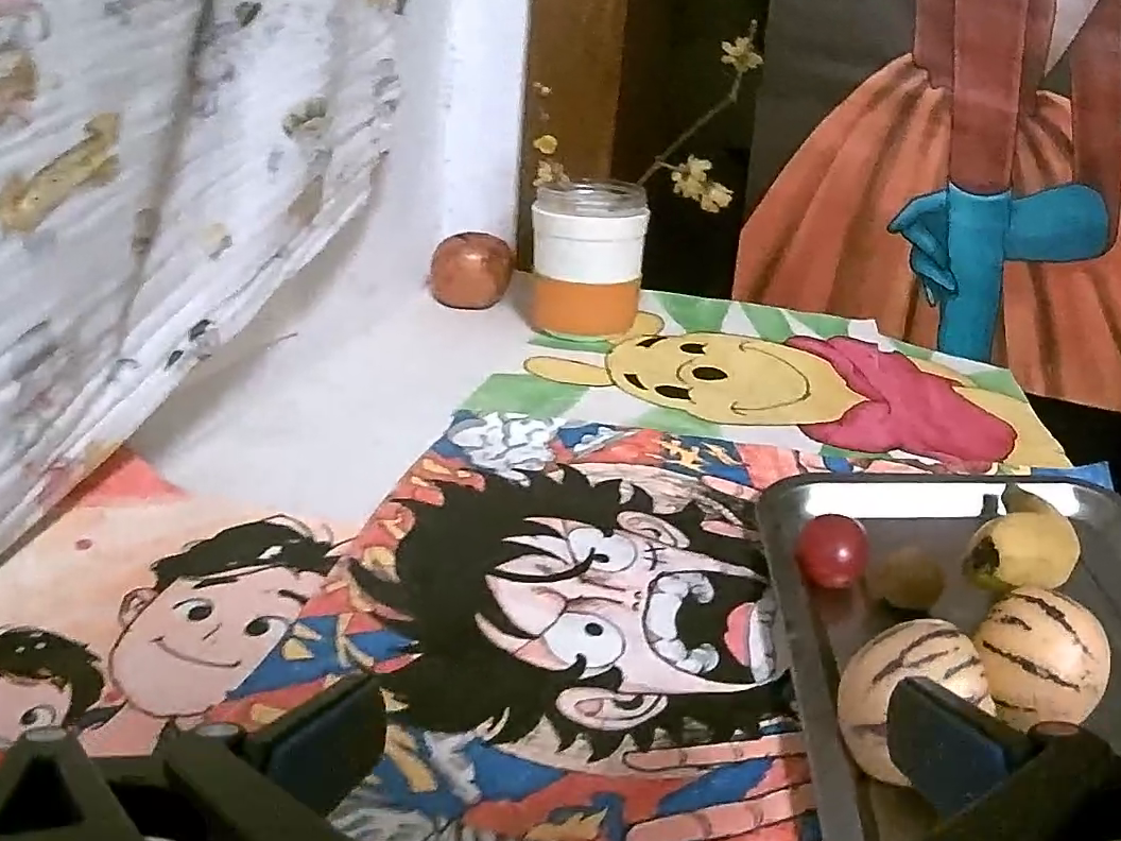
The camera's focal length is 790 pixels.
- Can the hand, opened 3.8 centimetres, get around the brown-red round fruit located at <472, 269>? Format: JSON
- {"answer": false}
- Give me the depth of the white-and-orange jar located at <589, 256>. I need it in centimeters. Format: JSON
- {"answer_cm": 52.5}
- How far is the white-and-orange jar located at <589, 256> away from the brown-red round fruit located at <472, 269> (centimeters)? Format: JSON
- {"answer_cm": 10.6}
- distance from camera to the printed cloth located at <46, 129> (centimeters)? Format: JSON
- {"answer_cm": 20.4}
